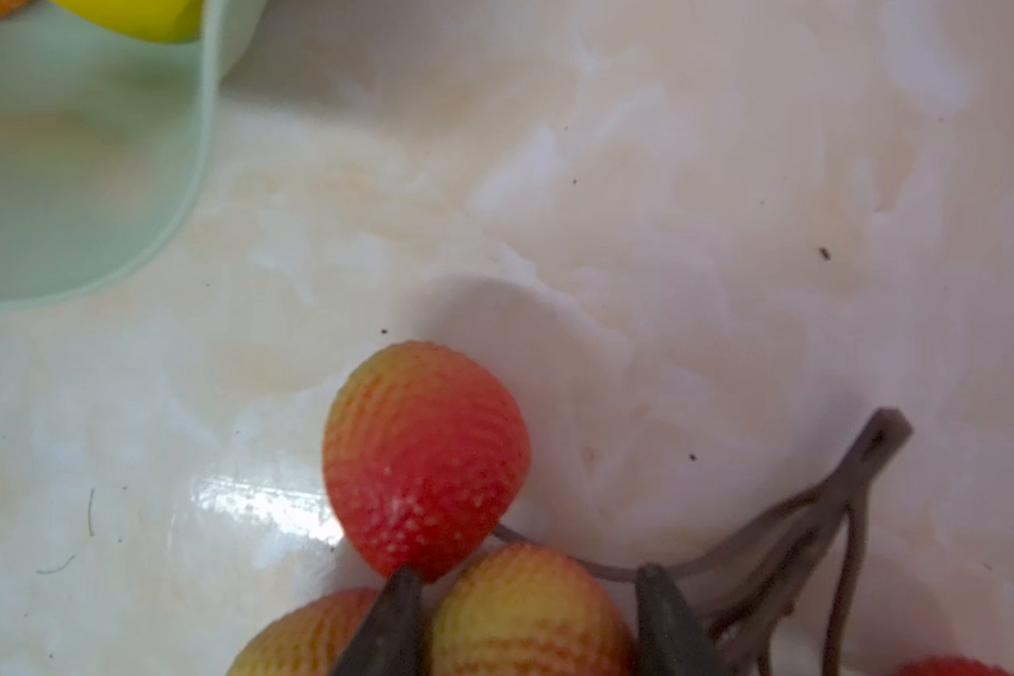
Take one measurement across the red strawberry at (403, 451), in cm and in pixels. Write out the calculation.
Real span ~ 3.7 cm
Edge pixels: (334, 403), (500, 518)
Apparent span = sqrt((500 - 334)**2 + (518 - 403)**2) = 202 px
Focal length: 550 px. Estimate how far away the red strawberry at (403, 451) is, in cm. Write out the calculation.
Distance from the camera = focal length * real span / apparent span = 550 * 3.7 / 202 = 10.1 cm
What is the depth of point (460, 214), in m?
0.124
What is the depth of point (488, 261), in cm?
12.4
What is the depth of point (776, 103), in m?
0.118
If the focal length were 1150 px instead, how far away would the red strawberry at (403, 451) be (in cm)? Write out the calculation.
Distance from the camera = focal length * real span / apparent span = 1150 * 3.7 / 202 = 21.1 cm
